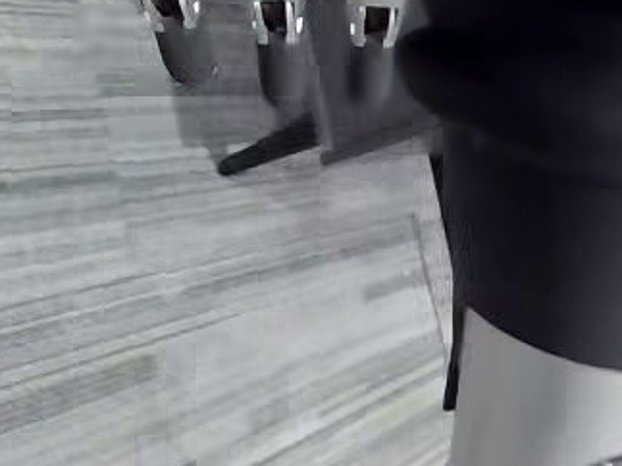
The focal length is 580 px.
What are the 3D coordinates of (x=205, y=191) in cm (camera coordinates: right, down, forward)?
(-13.3, -5.4, 76.4)

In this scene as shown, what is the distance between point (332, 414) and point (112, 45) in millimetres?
562

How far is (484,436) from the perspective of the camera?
80 mm

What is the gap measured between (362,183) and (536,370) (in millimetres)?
860

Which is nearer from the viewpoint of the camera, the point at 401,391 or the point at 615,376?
the point at 615,376

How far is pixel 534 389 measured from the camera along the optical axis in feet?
0.227

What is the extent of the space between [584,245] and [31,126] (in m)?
0.688

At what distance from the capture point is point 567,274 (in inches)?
2.32

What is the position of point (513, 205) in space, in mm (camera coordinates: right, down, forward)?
(22, -3, 60)

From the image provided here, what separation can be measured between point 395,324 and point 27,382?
19.86 inches

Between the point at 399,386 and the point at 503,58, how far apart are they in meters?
0.914

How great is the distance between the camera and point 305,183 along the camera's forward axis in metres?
0.856

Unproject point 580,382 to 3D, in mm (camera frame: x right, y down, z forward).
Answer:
(31, 17, 65)

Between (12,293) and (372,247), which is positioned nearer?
(12,293)

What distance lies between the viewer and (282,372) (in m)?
0.803

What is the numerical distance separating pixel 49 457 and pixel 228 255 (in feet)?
0.904

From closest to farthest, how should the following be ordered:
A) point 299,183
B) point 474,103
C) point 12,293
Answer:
point 474,103 < point 12,293 < point 299,183

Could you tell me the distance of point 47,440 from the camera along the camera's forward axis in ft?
2.098

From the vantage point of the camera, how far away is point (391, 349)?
0.920 metres

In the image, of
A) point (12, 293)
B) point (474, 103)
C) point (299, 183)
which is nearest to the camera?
point (474, 103)

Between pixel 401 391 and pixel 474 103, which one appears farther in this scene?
pixel 401 391

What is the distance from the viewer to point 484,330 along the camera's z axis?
7.2cm

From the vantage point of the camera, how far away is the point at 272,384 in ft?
2.605
